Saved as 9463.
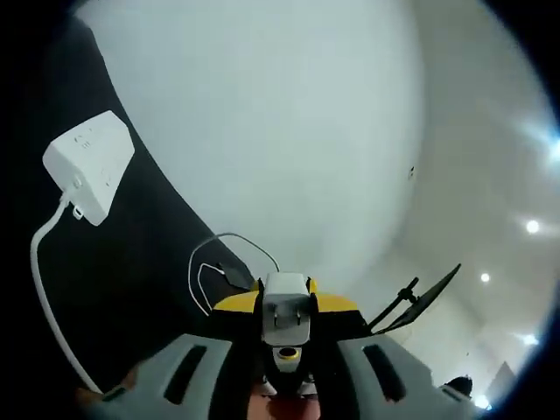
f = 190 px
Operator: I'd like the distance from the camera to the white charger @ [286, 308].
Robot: 10.1 cm
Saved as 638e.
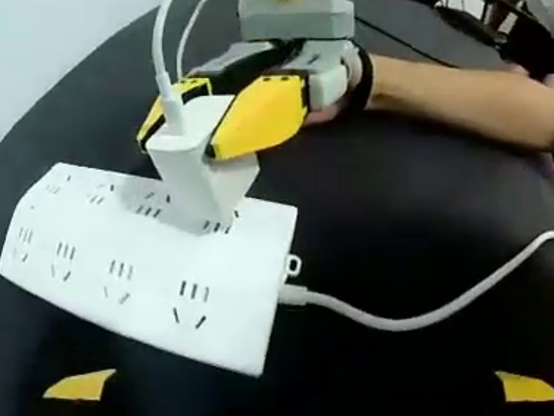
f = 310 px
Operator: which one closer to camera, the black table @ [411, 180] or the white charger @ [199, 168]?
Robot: The white charger
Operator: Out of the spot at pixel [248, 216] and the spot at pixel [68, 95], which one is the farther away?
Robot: The spot at pixel [68, 95]
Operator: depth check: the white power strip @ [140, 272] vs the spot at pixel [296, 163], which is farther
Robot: The spot at pixel [296, 163]
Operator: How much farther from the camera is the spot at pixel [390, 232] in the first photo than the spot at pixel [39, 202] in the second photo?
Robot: 158.8 cm
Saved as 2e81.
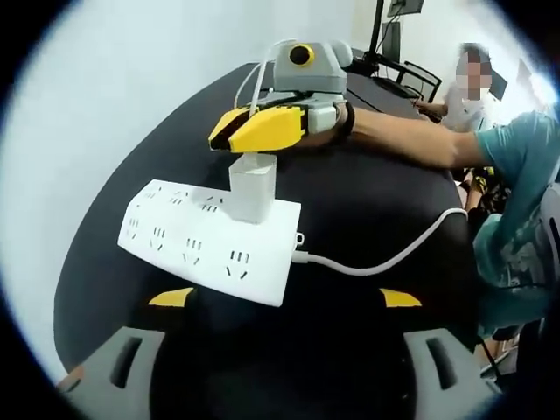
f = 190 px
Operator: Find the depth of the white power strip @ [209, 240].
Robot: 15.2 cm
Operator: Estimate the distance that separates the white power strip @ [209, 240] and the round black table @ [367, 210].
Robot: 18.0 cm
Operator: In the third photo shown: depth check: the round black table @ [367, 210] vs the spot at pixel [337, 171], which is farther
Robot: The spot at pixel [337, 171]
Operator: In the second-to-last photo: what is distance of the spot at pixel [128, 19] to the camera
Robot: 44.3 cm
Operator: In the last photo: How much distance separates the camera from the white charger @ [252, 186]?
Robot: 13.4 cm
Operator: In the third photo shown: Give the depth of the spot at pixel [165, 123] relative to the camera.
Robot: 34.1 cm
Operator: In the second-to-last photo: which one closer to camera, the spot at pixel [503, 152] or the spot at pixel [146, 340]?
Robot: The spot at pixel [146, 340]
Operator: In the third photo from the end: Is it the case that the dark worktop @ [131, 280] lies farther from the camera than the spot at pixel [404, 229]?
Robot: Nope
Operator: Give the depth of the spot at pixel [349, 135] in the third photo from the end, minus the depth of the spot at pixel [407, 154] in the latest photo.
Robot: 52.0 cm
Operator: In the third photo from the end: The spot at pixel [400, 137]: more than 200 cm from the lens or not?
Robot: Nope
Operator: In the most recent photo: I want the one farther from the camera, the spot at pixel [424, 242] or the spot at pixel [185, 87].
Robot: The spot at pixel [185, 87]
